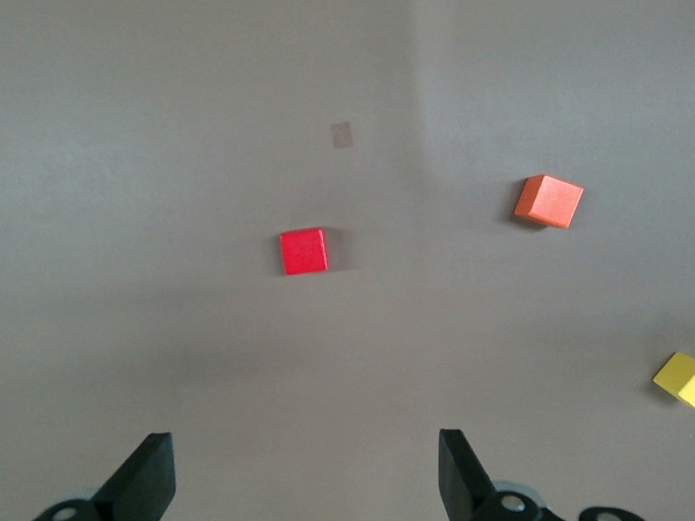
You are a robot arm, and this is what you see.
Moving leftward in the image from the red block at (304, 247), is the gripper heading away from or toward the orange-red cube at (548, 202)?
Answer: away from
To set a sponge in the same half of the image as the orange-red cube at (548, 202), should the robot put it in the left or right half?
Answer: right
